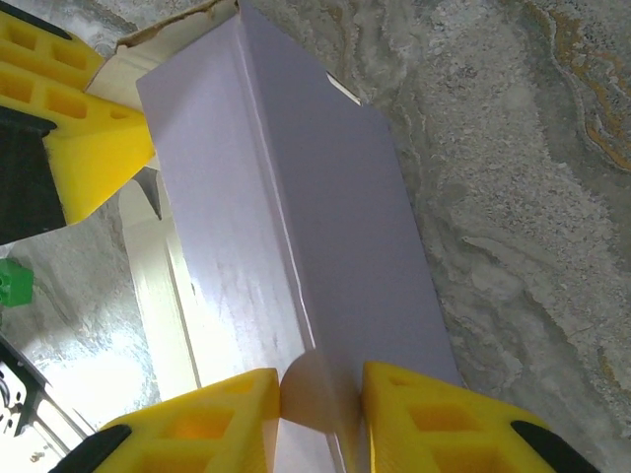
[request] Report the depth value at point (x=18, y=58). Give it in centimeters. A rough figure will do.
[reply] It's about 11 centimeters away.
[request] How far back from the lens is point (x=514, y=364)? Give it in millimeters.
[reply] 197 millimeters.
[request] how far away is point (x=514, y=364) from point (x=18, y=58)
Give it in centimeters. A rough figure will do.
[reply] Roughly 24 centimeters.
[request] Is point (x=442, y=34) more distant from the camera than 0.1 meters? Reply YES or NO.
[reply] YES.
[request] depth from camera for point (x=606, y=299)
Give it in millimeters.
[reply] Close to 179 millimeters.
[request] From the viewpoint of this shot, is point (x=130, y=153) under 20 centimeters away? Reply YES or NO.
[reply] YES.
